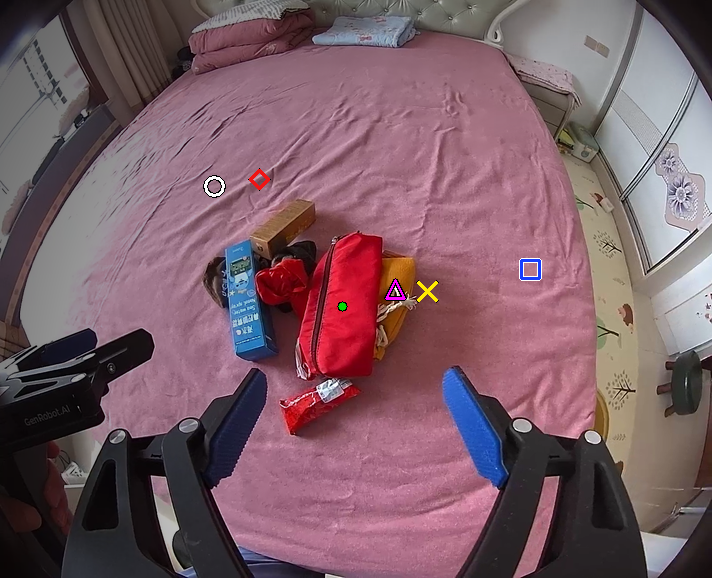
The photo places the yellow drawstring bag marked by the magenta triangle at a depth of 12 inches.
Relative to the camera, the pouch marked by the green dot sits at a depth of 12 inches.
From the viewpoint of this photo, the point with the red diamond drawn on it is 20 inches away.
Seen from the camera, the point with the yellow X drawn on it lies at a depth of 15 inches.
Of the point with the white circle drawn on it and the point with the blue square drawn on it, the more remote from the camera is the point with the white circle drawn on it.
